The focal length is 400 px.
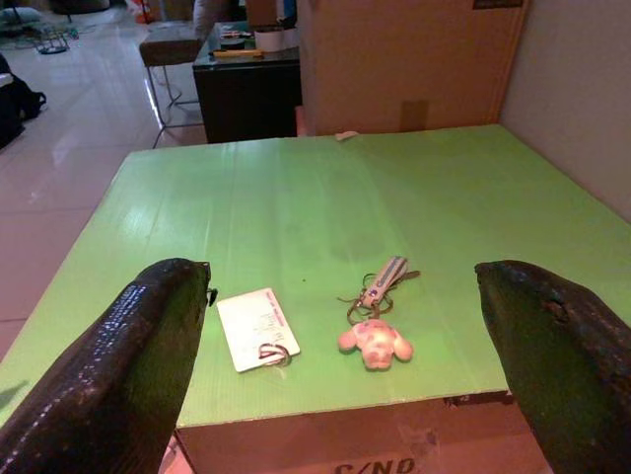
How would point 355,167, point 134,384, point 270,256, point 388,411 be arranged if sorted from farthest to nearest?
point 355,167
point 270,256
point 388,411
point 134,384

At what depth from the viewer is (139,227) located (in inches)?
18.36

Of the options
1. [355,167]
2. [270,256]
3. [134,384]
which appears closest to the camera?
[134,384]

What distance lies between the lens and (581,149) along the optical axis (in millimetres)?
512

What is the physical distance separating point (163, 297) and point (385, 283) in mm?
299

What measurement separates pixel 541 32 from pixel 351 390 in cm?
56.7

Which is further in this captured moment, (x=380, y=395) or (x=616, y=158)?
(x=616, y=158)

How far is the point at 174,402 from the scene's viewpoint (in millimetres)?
79

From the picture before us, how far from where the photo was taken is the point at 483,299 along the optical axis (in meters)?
0.101

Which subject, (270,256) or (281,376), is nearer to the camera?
(281,376)

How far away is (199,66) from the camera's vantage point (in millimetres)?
936

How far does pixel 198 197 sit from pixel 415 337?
330 millimetres

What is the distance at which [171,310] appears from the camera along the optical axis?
0.074m

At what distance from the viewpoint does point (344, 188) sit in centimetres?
52.1

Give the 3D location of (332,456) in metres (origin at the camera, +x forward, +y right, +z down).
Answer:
(0.469, 0.019, 0.260)

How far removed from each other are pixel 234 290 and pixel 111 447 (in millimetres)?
319

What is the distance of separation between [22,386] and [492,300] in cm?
34.9

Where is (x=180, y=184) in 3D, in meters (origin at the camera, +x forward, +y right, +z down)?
(0.544, -0.186, -0.070)

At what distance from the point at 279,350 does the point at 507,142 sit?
0.507 meters

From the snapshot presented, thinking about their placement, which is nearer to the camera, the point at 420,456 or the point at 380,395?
the point at 380,395

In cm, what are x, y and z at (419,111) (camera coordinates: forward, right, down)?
(65.3, 16.9, -20.4)

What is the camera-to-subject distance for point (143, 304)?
2.74 inches

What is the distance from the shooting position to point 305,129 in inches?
34.67
